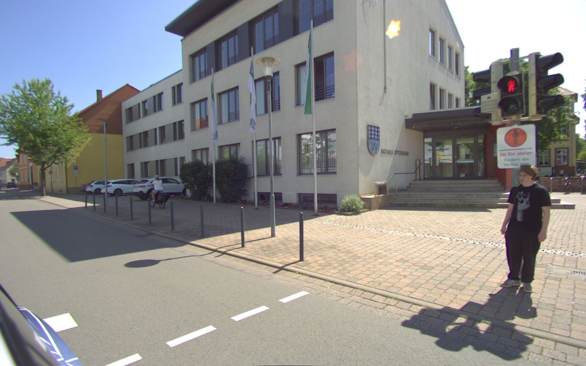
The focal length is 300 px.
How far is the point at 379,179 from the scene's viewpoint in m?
13.6

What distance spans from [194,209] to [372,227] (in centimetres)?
960

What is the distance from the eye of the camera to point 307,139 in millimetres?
14589

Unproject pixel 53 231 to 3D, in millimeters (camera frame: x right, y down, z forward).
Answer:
(-7738, 1575, 10020)

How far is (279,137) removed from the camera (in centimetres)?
1545

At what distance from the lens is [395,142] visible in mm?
14872

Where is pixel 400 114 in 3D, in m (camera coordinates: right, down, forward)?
(5.63, -3.32, 15.35)

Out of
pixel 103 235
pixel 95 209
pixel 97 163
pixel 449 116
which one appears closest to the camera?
pixel 103 235

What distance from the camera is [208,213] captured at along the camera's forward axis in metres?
13.7

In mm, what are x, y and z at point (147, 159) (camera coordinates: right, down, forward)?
(-15322, -2440, 33195)

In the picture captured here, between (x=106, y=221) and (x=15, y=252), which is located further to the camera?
(x=106, y=221)

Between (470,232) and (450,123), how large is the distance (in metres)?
8.72

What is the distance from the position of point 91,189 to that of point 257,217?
26459 mm

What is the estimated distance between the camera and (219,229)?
30.8ft

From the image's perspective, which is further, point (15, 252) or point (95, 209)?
point (95, 209)

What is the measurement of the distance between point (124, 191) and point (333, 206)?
22300 millimetres

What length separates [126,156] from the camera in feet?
123

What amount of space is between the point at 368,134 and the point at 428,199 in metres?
3.76

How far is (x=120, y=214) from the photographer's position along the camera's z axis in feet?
47.7

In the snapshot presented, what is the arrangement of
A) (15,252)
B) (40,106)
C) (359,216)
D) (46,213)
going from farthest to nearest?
(40,106)
(46,213)
(359,216)
(15,252)

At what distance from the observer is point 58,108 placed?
31.6 metres

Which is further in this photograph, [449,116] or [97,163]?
[97,163]

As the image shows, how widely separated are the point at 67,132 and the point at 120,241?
27317 millimetres
